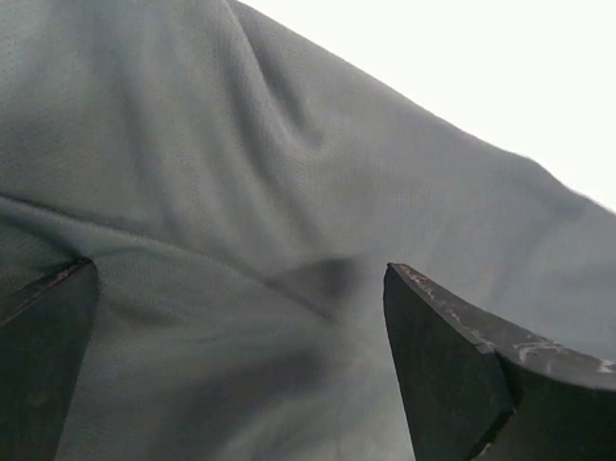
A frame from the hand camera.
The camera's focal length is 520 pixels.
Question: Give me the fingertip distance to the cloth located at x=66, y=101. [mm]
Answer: 65 millimeters

